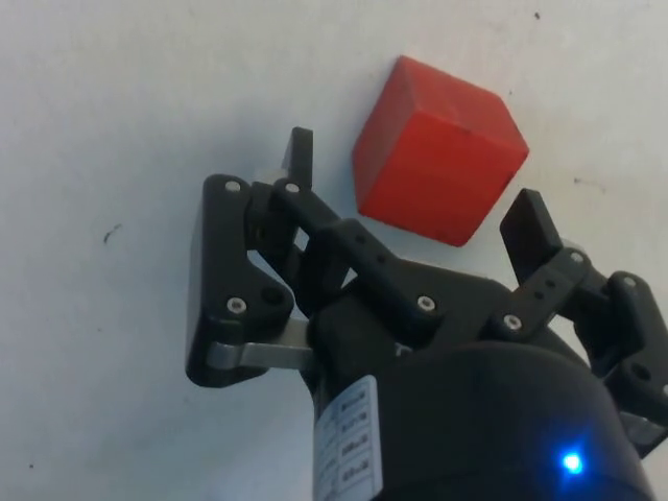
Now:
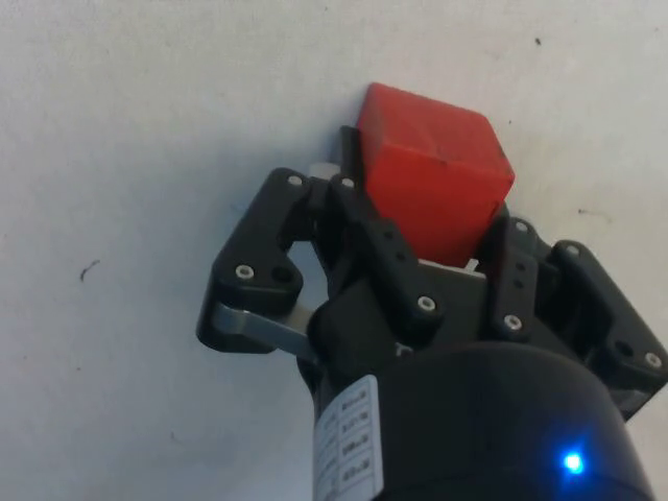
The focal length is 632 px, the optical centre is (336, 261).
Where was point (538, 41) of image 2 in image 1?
[537, 15]
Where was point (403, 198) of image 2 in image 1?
[411, 159]
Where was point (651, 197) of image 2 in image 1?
[645, 167]
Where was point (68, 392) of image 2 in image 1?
[92, 356]
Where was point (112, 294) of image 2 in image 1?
[135, 260]
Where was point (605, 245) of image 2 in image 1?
[602, 214]
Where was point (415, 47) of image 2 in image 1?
[423, 21]
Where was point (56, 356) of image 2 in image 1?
[82, 320]
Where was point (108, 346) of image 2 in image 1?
[130, 310]
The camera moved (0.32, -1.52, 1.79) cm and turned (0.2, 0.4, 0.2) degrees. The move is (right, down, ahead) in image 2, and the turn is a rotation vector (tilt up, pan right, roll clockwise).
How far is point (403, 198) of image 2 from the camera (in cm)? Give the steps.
In image 1: (411, 159)
Lens distortion: small
Corrected for the turn = (411, 159) rotated by (-0.2, -0.4, -0.2) degrees = (406, 161)
Parallax in y = 161 - 198 = -37 px
Pixels from centre = 161 - 261 = -100 px
Depth = (focal length * move down - pixels from centre * move ahead) / parallax = (632 * (-1.52) - (-100) * 1.79) / (-37) = (-960.64 - (-179)) / (-37) = -781.64 / (-37) = 21.1 cm
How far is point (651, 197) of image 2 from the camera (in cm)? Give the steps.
In image 1: (645, 167)
Lens distortion: small
Corrected for the turn = (645, 167) rotated by (-0.2, -0.4, -0.2) degrees = (639, 169)
Parallax in y = 169 - 197 = -28 px
Pixels from centre = 169 - 261 = -92 px
Depth = (focal length * move down - pixels from centre * move ahead) / parallax = (632 * (-1.52) - (-92) * 1.79) / (-28) = (-960.64 - (-164.68)) / (-28) = -795.96 / (-28) = 28.4 cm
